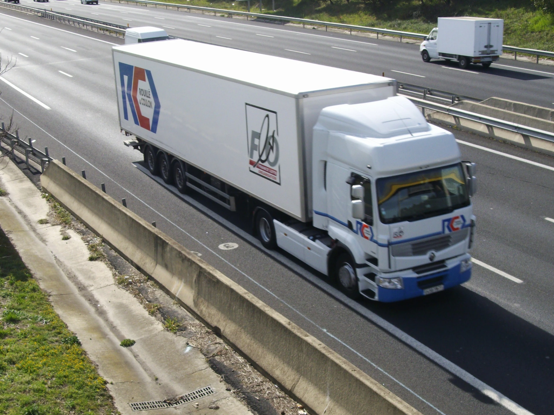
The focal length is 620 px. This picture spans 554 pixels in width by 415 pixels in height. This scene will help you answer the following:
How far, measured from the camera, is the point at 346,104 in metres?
10.9

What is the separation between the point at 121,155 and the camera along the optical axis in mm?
19718

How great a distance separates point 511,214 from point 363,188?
19.3 feet

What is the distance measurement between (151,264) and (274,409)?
15.8 ft

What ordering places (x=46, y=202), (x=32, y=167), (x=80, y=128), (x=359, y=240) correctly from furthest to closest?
(x=80, y=128) → (x=32, y=167) → (x=46, y=202) → (x=359, y=240)

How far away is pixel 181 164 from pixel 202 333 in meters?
7.15

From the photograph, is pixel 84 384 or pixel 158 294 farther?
pixel 158 294

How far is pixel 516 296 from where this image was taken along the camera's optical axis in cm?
1051

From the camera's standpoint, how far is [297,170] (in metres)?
11.0

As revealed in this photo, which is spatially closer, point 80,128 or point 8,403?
point 8,403

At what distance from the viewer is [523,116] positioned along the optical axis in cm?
2000

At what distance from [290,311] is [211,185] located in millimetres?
5276

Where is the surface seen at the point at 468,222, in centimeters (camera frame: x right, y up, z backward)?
(314, -24, -1010)

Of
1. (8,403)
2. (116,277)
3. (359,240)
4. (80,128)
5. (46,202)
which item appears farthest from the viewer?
(80,128)

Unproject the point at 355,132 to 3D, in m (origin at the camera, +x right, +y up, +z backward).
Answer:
(1.27, 1.22, -10.06)

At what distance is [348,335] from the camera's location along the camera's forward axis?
9.61m

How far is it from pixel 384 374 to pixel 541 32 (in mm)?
35172

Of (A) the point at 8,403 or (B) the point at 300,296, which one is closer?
(A) the point at 8,403

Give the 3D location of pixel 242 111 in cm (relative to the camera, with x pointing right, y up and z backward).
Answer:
(-71, 196, -1254)

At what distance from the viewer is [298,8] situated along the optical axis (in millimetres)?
60662

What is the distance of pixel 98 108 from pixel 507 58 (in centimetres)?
2232

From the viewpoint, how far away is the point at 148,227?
473 inches

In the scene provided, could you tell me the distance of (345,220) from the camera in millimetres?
10285
